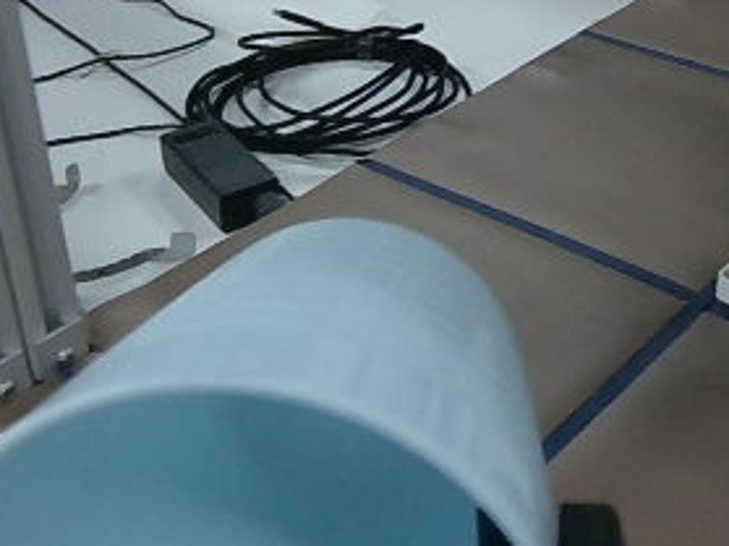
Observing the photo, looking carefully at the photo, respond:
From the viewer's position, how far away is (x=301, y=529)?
0.667ft

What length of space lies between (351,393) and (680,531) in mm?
394

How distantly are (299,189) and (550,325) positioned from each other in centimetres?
30.1

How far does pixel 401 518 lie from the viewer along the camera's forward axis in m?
0.204

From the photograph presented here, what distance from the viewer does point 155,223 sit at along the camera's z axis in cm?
84.3

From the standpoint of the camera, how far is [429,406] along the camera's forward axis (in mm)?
136

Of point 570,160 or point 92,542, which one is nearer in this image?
point 92,542

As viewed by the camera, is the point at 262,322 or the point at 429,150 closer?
the point at 262,322

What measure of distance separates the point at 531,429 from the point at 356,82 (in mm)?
847

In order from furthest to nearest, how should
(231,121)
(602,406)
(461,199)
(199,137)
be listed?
(231,121) → (199,137) → (461,199) → (602,406)

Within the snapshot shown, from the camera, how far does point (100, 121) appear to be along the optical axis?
3.185 ft

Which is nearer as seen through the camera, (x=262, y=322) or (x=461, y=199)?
(x=262, y=322)

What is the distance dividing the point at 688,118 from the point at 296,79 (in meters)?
0.363

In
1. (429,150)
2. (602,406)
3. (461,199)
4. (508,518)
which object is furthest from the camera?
(429,150)

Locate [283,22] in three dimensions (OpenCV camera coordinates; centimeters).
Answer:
(-7.4, -23.0, 110.4)

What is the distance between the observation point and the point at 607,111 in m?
0.780

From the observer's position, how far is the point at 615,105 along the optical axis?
2.581 ft

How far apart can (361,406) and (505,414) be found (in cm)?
3.3

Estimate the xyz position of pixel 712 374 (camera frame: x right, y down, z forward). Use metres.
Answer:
(0.163, 0.048, 0.567)

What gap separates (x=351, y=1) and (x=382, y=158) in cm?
42.6

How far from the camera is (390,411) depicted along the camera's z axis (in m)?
0.130

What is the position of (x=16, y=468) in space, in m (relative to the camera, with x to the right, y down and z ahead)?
(-0.043, 0.024, 0.161)

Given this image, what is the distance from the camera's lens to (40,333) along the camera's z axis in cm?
57.5
